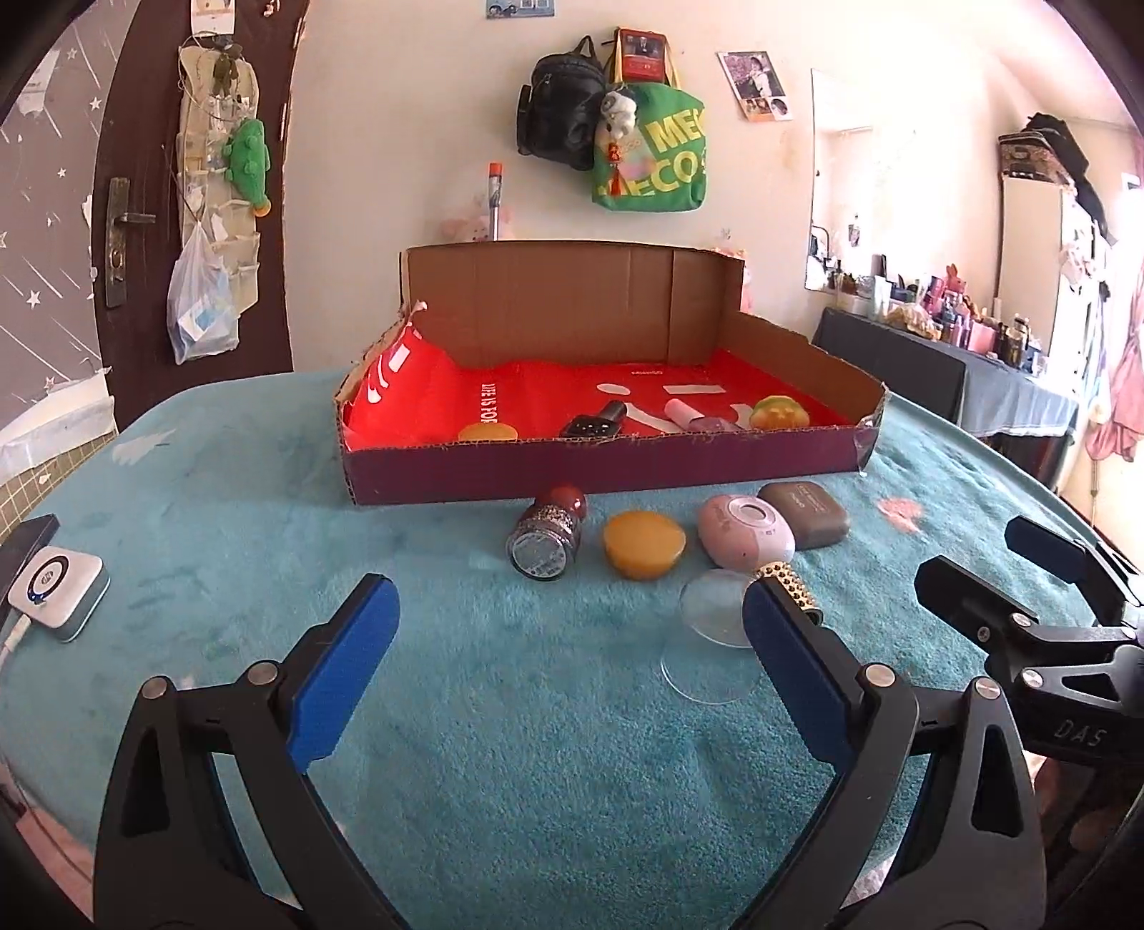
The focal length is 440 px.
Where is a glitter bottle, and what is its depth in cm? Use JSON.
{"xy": [544, 537], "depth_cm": 18.2}
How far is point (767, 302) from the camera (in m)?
1.318
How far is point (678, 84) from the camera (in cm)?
88.5
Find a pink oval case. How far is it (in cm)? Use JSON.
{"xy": [744, 534], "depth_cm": 18.5}
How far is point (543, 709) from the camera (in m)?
0.130
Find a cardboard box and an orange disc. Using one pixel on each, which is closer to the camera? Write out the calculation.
Cardboard box: pixel (608, 469), depth ~ 24.0 cm
Orange disc: pixel (644, 544), depth ~ 18.9 cm
Comparison: 18.9 < 24.0
Closer: orange disc
